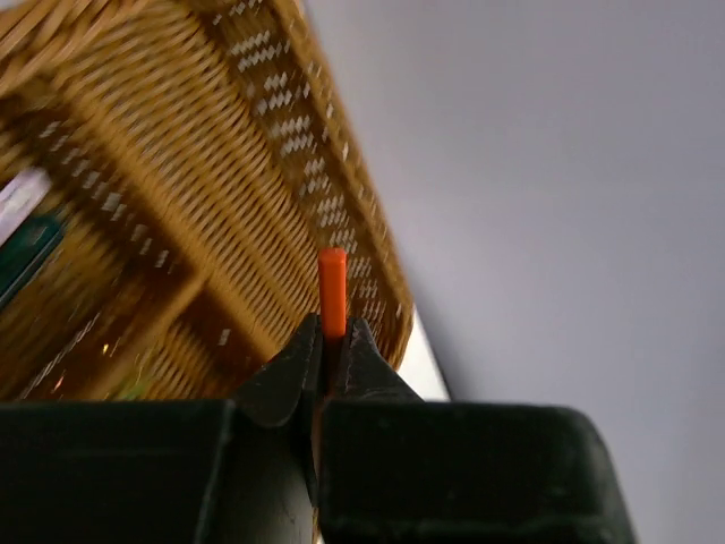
Input: distance from camera to the red chopstick at [332, 278] (centimeters)? Just the number.
Output: 11.3
Input: distance from camera to the point at [295, 518] (centimeters)? Just the number.
Output: 7.7
Input: distance from camera to the point at [478, 265] (centimeters)? Just the number.
Output: 44.0
Input: distance from camera to the point at [119, 270] (centimeters)? Just the number.
Output: 20.5
Input: distance from camera to the point at [88, 256] (centimeters)? Just the number.
Output: 19.5
Input: distance from camera to the point at [196, 472] (centimeters)? Just the number.
Output: 3.8
Input: Which one is less deep in the scene, the point at [231, 25] or the point at [634, 336]?
Output: point at [231, 25]
Input: Distance, the point at [478, 265] to the point at [119, 270] (centimeters)? Just the number.
Output: 33.0
